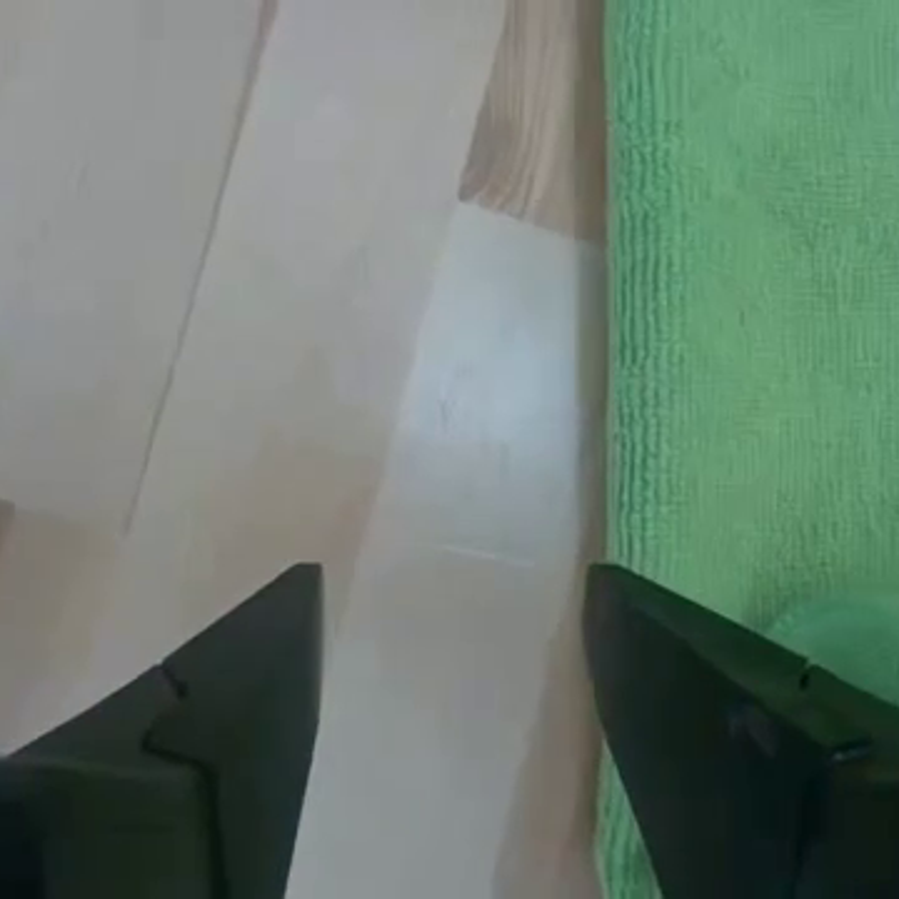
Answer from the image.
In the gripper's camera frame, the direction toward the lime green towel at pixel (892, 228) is up.
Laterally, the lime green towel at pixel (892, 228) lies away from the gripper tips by 10.1 cm right.
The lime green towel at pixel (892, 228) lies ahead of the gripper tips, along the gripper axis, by 8.5 cm.
